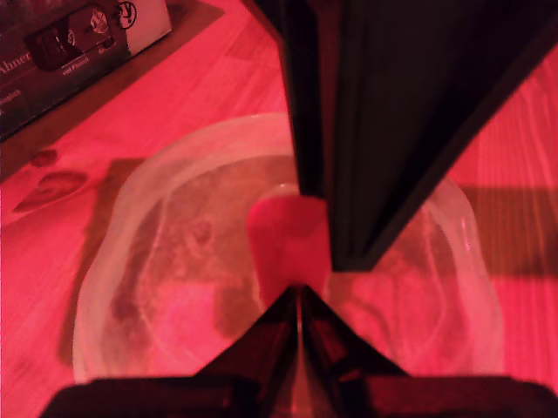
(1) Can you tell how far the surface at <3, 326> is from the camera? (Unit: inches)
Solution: 7.0 in
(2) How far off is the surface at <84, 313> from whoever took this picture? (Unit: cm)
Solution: 18.1 cm
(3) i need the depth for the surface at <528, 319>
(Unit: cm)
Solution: 18.4 cm
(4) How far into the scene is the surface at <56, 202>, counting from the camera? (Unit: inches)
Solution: 8.6 in
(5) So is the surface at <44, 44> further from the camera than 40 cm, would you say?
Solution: no
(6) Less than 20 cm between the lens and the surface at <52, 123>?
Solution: no
